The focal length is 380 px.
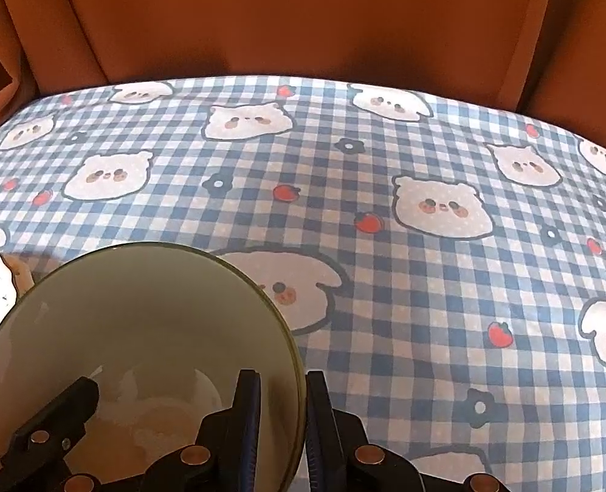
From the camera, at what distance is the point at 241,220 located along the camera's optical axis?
0.312 metres

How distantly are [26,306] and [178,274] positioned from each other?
0.217 ft

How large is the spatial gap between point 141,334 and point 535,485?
0.264 m

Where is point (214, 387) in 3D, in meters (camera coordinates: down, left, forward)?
(0.056, 0.035, 0.138)

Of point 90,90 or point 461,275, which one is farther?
point 90,90

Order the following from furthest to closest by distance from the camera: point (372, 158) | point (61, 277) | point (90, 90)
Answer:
point (90, 90) > point (372, 158) > point (61, 277)

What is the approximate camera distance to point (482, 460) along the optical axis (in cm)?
19.5

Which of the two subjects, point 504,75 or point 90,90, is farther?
point 90,90

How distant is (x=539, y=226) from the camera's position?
0.330 metres

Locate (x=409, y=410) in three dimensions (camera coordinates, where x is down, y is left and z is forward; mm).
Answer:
(104, -70, 218)

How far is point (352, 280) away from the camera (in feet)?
0.911

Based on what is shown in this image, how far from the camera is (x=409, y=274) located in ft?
0.934

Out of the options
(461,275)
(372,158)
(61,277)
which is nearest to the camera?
(61,277)

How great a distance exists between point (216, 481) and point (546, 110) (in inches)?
23.15

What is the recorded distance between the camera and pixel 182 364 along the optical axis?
0.463 feet

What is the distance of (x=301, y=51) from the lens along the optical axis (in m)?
0.441

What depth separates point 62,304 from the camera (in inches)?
5.03

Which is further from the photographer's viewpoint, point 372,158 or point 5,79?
point 5,79

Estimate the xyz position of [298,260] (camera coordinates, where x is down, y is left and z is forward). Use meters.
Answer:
(0.011, 0.004, 0.288)

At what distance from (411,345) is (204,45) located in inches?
17.36

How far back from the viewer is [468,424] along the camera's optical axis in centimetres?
21.1

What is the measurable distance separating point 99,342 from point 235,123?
0.322 meters

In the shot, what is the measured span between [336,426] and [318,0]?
0.449 metres
